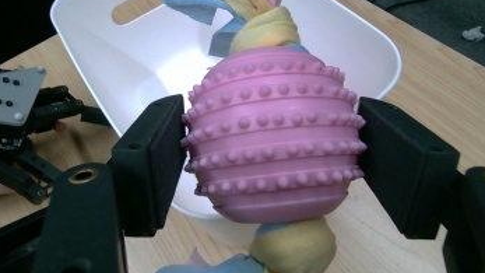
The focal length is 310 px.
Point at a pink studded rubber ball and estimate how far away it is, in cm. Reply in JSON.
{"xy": [273, 144], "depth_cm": 7.3}
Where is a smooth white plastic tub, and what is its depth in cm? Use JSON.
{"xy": [141, 60], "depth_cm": 37.5}
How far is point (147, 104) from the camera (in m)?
0.371
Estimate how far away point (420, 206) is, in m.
0.072
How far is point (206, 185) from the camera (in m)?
0.081
